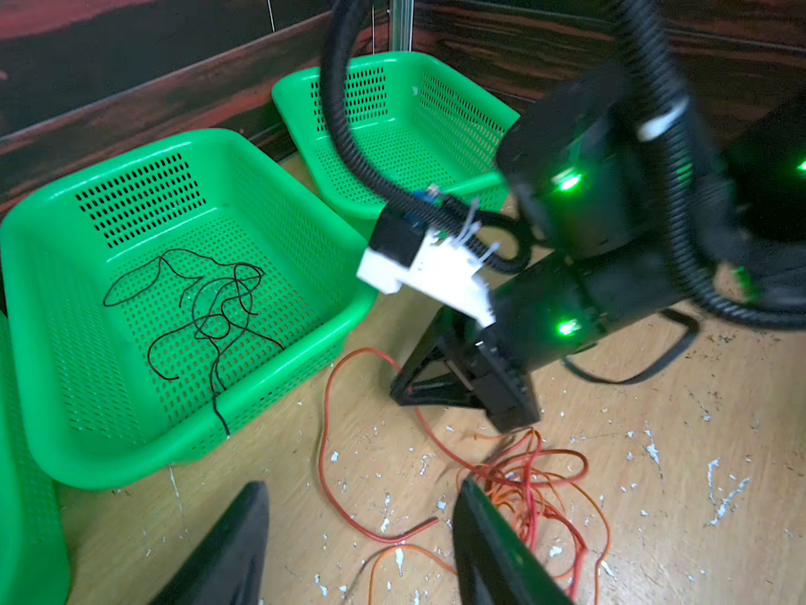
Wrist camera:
If a photographer sorted just the green light at 568,326 and the black corrugated hose at 656,78 into near and far layers, would the green light at 568,326 go in the background or the foreground?

The background

If someone denied that the green light at 568,326 is nearer the camera than the black corrugated hose at 656,78, would they be right or wrong?

Right

